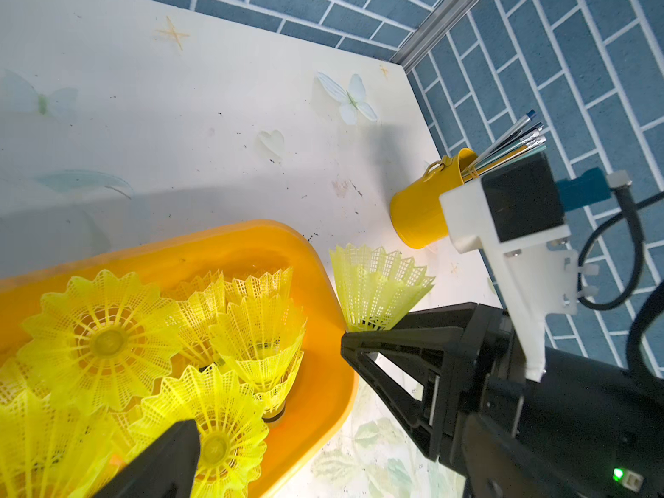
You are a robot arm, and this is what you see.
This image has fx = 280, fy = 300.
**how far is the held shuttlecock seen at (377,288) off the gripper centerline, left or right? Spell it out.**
right: three centimetres

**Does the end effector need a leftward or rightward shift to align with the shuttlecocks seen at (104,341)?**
left

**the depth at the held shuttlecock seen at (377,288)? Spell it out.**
eighteen centimetres

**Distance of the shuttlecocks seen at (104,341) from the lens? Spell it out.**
sixteen centimetres

